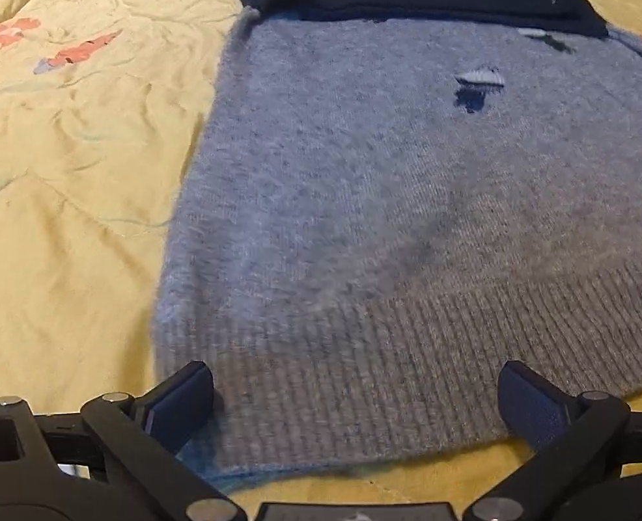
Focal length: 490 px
Prompt: What's the distance to pixel (484,157) from the camera position?
Response: 241 millimetres

Prompt: How far is pixel (484,157) located from pixel (379,389)?
Response: 146 millimetres

Prompt: I want to know how far pixel (517,332) is from pixel (367,172).
Response: 109 millimetres

Prompt: So which is further, pixel (285,362) or pixel (213,25)?
Response: pixel (213,25)

Prompt: Which one is more in the foreground, pixel (249,475) or pixel (517,332)?
Response: pixel (249,475)

Prompt: Camera-to-pixel (367,172) range?
Response: 235 millimetres

Prompt: Check whether the distance from the camera to pixel (379,389) exceeds 90 millimetres.
Response: yep

